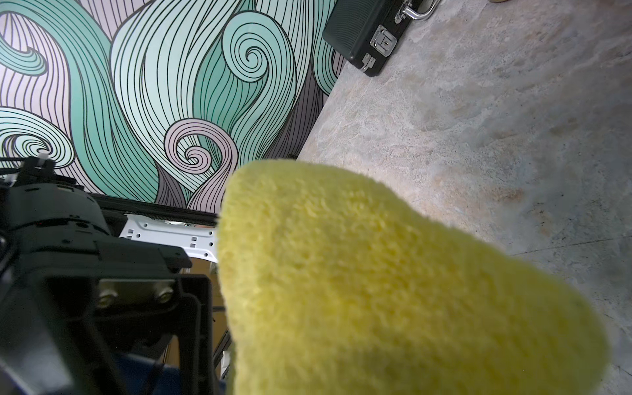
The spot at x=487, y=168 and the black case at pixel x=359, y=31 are 0.286m apart.
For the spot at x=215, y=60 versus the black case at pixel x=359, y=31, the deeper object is the spot at x=215, y=60.
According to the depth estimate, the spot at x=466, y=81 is 0.269m from the camera.
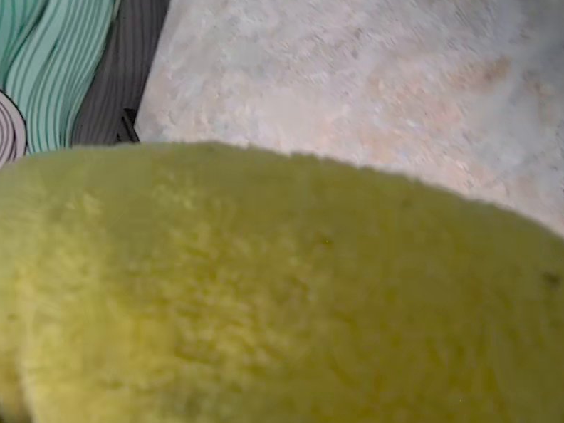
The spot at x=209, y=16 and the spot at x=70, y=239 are 0.501m apart.
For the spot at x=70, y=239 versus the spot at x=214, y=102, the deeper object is the spot at x=214, y=102.
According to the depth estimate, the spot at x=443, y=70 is 0.292m from the camera.
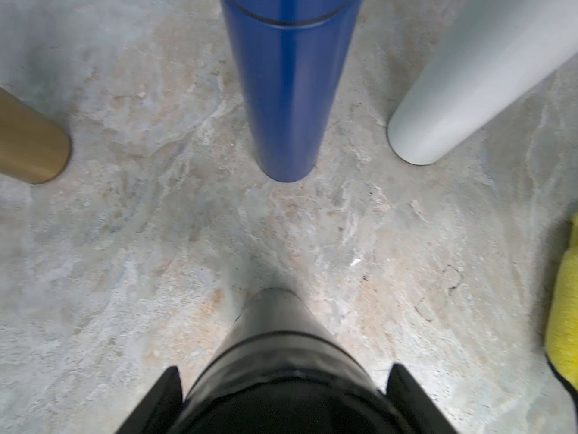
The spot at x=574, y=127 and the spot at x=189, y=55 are 0.421m apart.
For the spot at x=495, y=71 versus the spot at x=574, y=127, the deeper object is the spot at x=574, y=127.
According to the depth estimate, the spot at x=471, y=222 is 0.290m from the camera.
